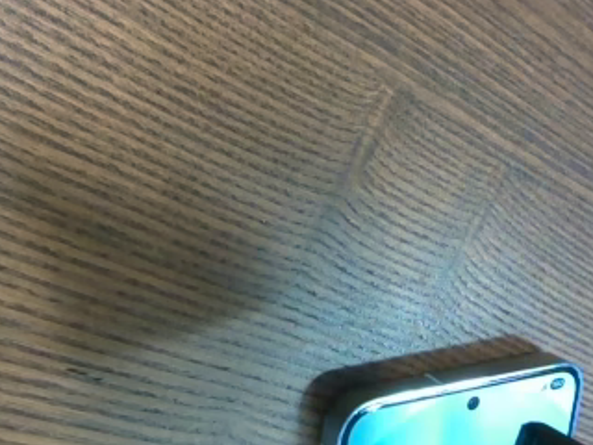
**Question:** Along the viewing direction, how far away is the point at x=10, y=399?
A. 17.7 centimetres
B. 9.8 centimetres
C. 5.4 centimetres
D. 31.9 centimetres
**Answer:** B.

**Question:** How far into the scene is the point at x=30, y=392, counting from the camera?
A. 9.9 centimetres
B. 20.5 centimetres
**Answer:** A.

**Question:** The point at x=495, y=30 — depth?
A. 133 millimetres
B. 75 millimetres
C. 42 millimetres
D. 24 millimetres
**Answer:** A.

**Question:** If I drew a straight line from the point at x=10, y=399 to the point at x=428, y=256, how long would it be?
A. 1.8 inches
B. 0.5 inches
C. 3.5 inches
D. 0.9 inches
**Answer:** C.

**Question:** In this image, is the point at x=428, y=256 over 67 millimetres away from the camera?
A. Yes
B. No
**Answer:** A.

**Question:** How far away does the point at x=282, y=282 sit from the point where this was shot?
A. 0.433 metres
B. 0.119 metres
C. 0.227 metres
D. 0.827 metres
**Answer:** B.

